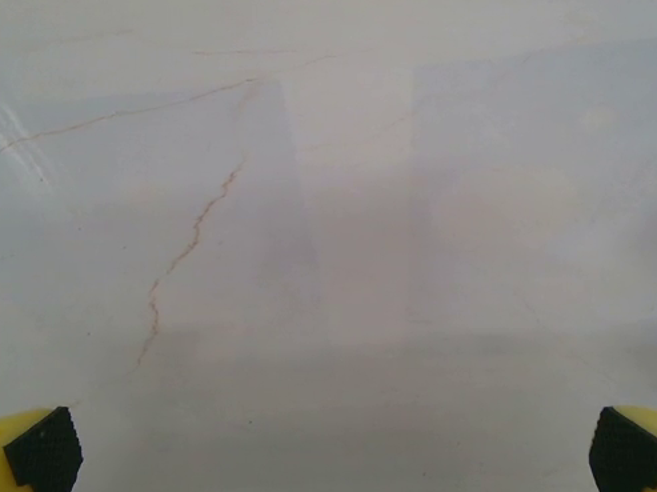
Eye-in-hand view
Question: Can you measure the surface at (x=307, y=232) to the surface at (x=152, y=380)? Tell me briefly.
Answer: The distance is about 77 millimetres.

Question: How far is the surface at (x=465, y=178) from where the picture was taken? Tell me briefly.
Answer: About 213 millimetres.

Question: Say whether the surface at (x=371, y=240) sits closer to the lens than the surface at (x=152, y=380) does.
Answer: Nope

